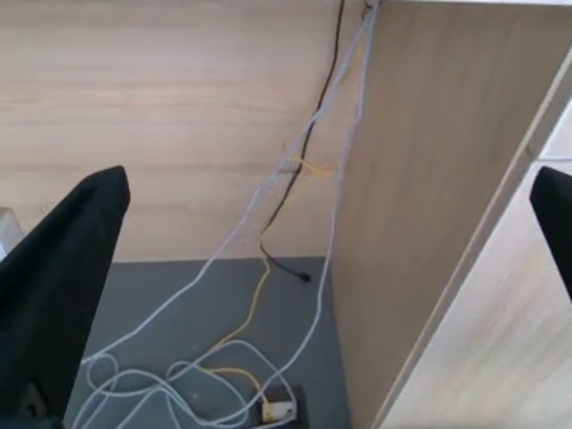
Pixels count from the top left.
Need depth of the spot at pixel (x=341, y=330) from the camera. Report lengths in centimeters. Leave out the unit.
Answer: 116.6
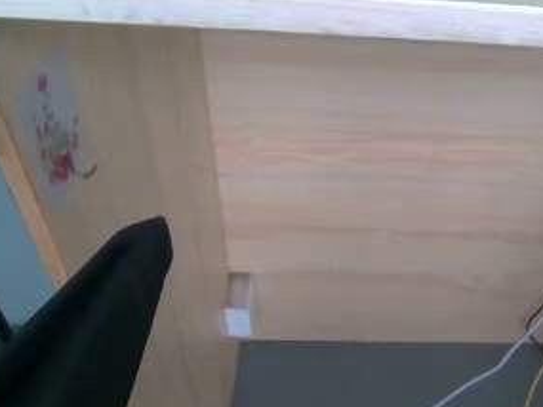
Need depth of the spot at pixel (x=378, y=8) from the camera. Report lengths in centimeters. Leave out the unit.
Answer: 27.7
